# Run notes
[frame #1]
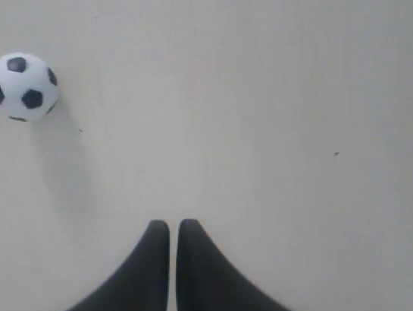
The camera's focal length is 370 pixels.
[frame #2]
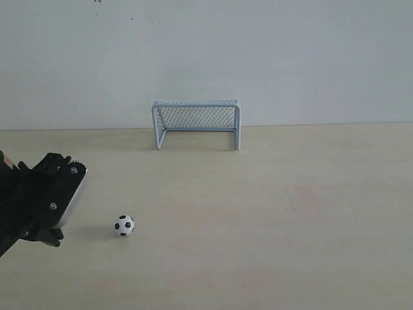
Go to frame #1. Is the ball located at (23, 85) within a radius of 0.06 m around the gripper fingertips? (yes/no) No
